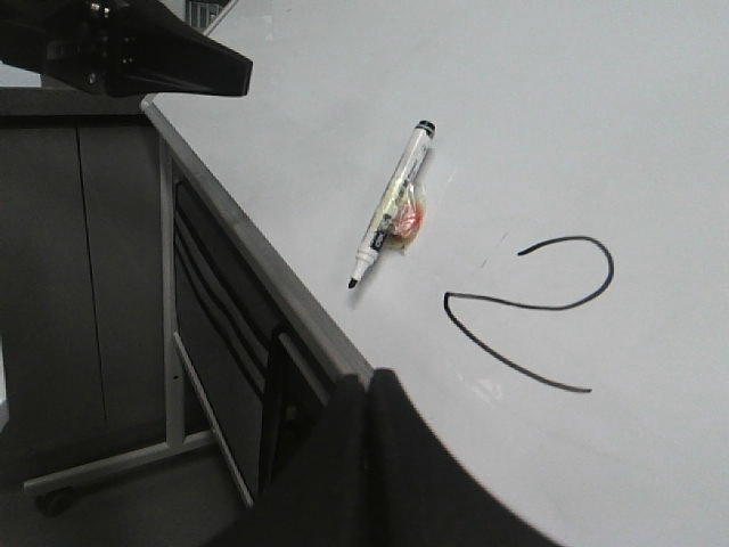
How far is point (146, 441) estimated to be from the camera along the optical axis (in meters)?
1.260

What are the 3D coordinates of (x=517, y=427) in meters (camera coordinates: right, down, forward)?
(0.077, 0.086, 0.289)

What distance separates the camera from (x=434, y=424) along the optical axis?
0.317 m

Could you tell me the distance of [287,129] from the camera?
0.568 meters

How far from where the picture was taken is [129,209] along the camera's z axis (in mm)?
952

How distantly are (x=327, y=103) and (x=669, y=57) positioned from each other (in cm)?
30.6

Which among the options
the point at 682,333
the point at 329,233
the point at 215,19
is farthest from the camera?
the point at 215,19

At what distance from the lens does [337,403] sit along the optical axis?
96 mm

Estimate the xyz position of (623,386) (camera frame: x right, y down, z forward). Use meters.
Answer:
(0.122, 0.060, 0.269)

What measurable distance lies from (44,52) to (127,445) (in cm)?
115.2

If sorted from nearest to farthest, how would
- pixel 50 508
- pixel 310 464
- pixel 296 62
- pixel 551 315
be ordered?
1. pixel 310 464
2. pixel 551 315
3. pixel 296 62
4. pixel 50 508

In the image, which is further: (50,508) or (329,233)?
(50,508)

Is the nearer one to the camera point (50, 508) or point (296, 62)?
point (296, 62)

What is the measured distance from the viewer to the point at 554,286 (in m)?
0.314

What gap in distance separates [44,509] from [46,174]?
2.449ft

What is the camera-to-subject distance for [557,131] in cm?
36.3

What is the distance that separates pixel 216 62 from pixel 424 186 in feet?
0.556

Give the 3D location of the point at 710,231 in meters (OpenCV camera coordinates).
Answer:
(0.169, -0.015, 0.279)

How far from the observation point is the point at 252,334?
0.614 meters

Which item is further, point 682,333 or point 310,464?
point 682,333

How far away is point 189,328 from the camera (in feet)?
3.092

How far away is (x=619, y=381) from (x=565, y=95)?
197 mm

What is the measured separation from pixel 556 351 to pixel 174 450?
118.5cm
